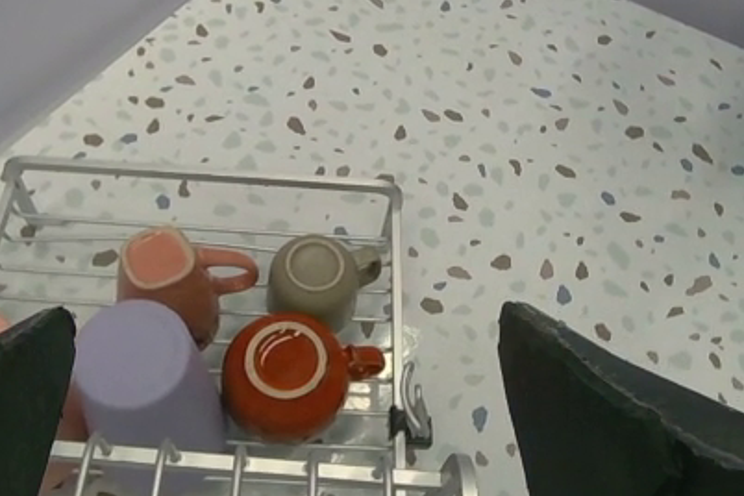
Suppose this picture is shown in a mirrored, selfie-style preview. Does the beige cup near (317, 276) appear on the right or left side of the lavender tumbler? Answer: left
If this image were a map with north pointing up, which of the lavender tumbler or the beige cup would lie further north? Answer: the beige cup
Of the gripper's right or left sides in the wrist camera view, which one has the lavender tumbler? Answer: left
